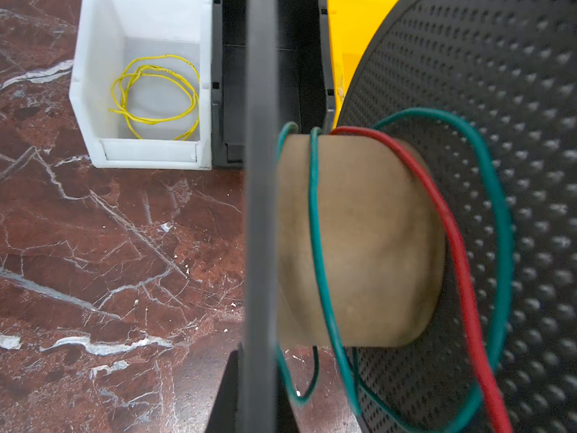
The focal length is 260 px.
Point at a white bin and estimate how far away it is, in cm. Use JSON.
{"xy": [139, 20], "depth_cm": 30.7}
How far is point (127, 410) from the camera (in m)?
0.26
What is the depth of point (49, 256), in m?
0.28
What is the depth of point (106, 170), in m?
0.30
